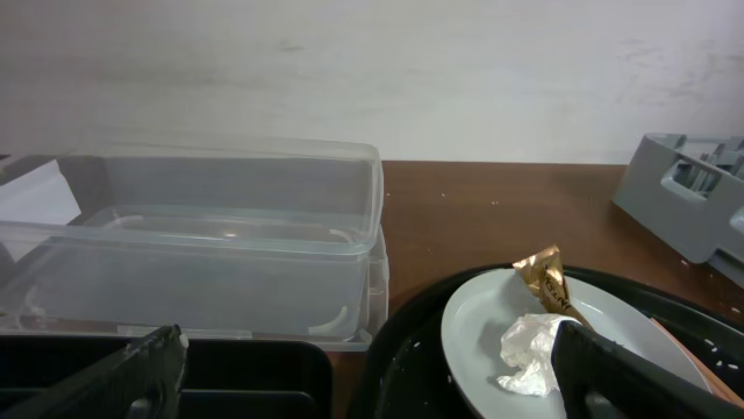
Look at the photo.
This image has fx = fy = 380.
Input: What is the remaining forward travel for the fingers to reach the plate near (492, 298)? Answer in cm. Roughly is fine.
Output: 20 cm
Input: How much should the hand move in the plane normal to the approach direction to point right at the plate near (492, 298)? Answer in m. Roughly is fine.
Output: right 0.11 m, then down 0.15 m
